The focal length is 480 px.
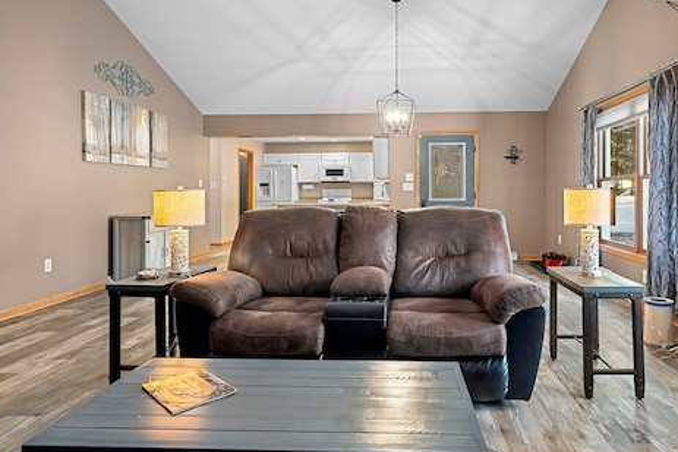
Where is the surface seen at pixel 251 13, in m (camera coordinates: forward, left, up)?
(5.30, 0.96, 2.35)

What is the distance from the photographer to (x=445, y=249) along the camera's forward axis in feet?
9.51

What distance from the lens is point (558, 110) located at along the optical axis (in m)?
6.35

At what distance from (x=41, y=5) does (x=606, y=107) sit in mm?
5659

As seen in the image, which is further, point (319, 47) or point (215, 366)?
point (319, 47)

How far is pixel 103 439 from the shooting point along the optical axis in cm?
134

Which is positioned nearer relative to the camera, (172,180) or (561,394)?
(561,394)

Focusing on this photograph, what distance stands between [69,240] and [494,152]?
216 inches

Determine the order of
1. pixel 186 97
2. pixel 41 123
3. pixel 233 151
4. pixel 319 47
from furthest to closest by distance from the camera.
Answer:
pixel 233 151 → pixel 186 97 → pixel 319 47 → pixel 41 123

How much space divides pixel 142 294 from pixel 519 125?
234 inches

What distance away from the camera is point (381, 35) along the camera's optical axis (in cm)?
553

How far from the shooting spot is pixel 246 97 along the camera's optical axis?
23.1 ft

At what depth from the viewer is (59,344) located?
354 cm

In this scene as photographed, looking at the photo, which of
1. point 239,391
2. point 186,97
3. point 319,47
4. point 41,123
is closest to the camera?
point 239,391

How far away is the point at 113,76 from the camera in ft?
17.8

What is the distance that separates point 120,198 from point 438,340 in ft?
14.8

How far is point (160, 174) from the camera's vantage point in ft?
20.9

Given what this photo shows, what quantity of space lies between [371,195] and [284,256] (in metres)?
6.98

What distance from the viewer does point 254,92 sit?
6.93 meters

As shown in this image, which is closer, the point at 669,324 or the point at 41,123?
the point at 669,324

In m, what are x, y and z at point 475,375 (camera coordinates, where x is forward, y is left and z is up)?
(2.26, -0.64, -0.70)

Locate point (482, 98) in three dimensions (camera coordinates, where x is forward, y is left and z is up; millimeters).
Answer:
(6688, -2077, 1844)

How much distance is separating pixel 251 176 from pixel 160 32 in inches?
173
